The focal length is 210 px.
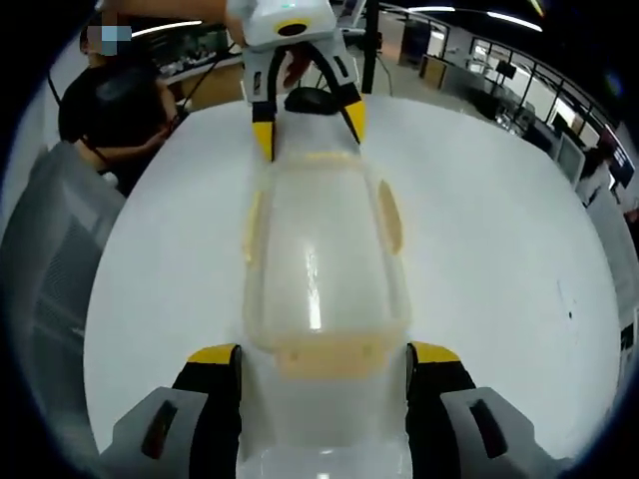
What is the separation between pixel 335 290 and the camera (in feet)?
0.47

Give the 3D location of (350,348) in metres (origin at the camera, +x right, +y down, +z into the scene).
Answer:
(0.018, 0.065, 0.122)

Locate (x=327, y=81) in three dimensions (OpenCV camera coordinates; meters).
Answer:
(0.006, -0.164, 0.165)

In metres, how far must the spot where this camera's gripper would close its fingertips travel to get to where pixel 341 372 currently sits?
0.03

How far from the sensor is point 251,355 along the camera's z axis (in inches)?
4.66

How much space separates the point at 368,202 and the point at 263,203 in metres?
0.10

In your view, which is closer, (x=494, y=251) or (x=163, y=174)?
(x=494, y=251)

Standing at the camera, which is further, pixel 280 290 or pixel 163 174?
pixel 163 174

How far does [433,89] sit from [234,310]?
4442mm

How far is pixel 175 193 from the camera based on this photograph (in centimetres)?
19.7

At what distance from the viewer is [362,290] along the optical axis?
143 mm

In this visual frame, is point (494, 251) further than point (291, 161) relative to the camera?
No

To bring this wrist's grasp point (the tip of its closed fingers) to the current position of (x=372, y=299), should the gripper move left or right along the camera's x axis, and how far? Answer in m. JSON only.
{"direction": "right", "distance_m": 0.023}

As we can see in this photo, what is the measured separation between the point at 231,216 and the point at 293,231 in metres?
0.06

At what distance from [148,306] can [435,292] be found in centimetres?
23.4

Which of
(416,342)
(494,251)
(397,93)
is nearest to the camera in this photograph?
(416,342)

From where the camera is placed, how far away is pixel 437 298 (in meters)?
0.14

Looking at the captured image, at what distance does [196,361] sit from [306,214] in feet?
0.45

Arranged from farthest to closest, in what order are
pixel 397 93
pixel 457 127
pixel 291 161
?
pixel 397 93 → pixel 457 127 → pixel 291 161

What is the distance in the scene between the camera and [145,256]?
0.15 m

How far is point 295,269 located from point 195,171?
187 mm

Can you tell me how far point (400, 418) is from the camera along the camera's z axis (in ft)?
0.31

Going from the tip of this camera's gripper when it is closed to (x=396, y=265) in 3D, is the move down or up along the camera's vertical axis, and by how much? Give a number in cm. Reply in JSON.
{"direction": "up", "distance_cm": 4.0}

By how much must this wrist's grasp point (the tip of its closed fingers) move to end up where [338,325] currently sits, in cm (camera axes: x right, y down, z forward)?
(-0.1, -0.3, 0.2)

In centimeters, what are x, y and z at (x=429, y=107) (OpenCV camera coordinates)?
(24.3, -31.3, 35.9)

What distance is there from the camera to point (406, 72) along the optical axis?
3107mm

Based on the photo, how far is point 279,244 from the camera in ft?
0.53
